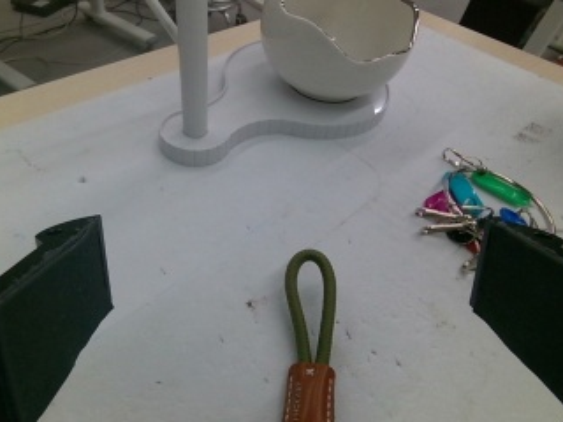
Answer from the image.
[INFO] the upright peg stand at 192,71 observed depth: 26 centimetres
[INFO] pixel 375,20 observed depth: 36 centimetres
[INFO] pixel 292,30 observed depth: 30 centimetres
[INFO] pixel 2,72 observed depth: 132 centimetres
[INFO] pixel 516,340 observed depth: 9 centimetres
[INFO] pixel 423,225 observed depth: 29 centimetres
